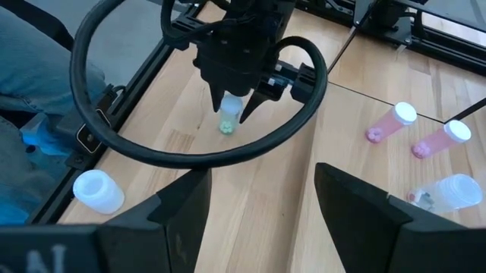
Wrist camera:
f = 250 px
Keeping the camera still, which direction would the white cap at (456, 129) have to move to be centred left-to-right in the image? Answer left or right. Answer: left
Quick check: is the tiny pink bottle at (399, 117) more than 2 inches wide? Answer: no
